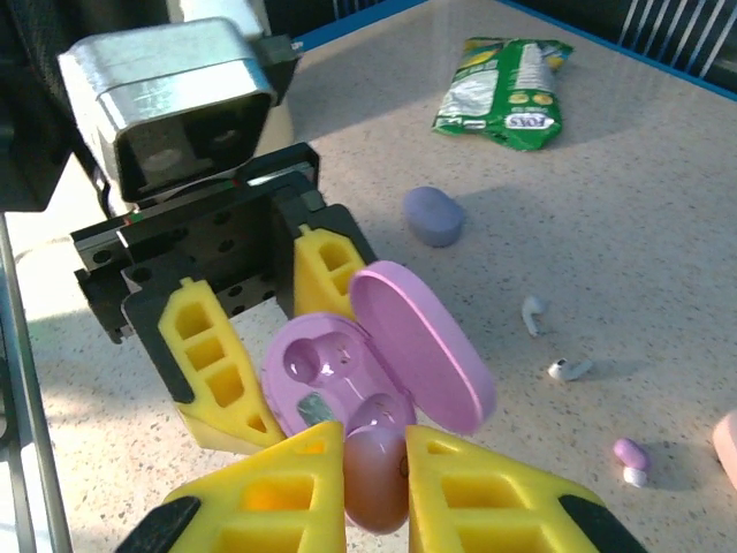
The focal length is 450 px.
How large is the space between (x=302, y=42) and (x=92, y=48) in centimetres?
63.5

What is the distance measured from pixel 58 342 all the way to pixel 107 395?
79mm

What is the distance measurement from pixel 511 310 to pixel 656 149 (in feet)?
0.811

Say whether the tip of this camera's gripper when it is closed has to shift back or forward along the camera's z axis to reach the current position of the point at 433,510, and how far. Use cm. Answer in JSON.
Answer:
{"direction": "back", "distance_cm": 3.4}

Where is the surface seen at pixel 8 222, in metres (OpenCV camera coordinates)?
(-0.386, -0.062, 0.477)

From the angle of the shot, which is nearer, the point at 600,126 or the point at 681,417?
the point at 681,417

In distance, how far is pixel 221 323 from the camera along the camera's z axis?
0.143 m

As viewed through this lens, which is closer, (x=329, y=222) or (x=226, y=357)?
(x=226, y=357)

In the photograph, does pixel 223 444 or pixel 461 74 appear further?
pixel 461 74

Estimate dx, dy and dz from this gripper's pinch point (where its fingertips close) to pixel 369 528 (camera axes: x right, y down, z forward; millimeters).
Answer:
(-2, 13, -7)

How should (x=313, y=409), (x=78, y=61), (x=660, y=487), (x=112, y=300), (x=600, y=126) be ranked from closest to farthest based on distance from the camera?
(x=78, y=61) → (x=313, y=409) → (x=112, y=300) → (x=660, y=487) → (x=600, y=126)

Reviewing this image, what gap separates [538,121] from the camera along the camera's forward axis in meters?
0.448

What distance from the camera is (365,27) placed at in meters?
0.656

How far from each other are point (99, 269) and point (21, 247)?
0.395 metres

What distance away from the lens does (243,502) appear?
0.067 meters

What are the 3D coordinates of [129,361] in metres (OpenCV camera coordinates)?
(-0.192, 0.064, 0.358)

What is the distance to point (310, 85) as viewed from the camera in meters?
0.573

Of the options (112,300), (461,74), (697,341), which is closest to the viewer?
(112,300)

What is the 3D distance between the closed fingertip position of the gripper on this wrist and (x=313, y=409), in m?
0.047

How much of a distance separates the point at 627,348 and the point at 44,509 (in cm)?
41.5

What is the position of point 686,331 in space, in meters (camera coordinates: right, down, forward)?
(0.230, 0.036, 0.324)

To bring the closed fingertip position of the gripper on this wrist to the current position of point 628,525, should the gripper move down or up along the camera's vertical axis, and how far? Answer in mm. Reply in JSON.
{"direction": "down", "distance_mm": 106}

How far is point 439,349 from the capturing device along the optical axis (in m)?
0.129

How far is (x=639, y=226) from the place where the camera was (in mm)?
385

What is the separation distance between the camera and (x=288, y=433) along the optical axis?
134mm

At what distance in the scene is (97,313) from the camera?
16.0 centimetres

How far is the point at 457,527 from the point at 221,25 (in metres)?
0.119
